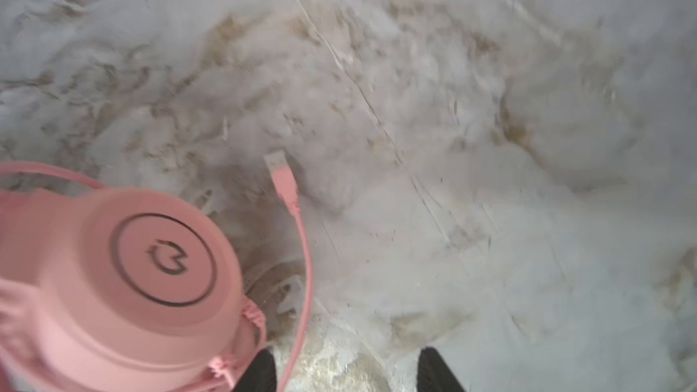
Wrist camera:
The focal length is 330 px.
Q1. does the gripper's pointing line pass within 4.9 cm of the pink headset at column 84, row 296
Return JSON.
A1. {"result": false}

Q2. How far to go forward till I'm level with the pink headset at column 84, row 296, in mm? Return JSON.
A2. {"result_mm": 30}

